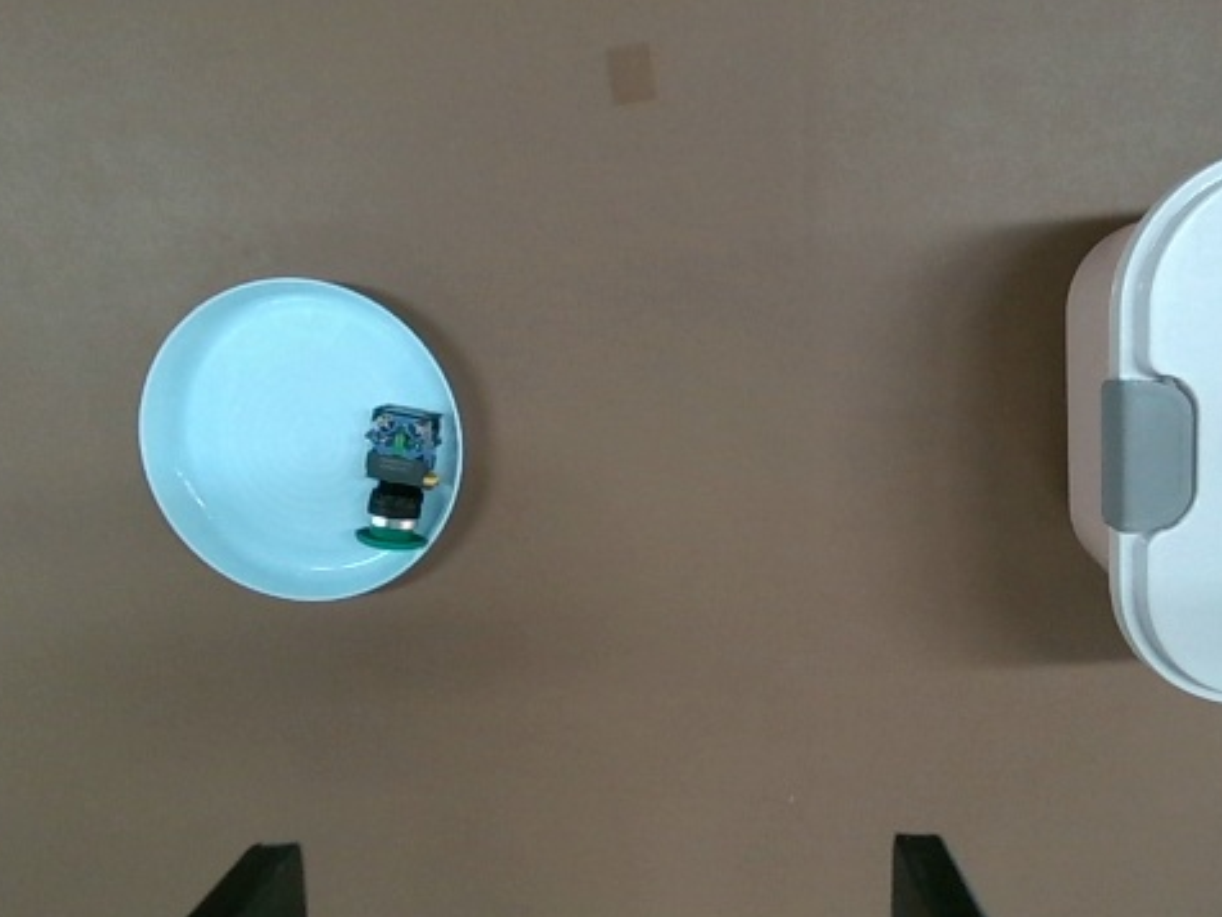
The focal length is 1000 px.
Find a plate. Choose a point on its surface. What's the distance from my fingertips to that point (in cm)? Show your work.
Where the fingertips would meet: pixel (605, 857), depth: about 16.4 cm
Plate: pixel (268, 381), depth: about 56.9 cm
Forward = object depth - fingertip depth = 56.9 - 16.4 = 40.5 cm
Right of the fingertips: about -21.9 cm
Down from the fingertips: about -12.0 cm
Distance = sqrt(forward^2 + right^2 + down^2) = sqrt(40.5^2 + (-21.9)^2 + (-12.0)^2) = 47.6 cm
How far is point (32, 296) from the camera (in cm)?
56.7
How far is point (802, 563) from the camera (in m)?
0.584
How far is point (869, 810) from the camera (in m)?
0.615
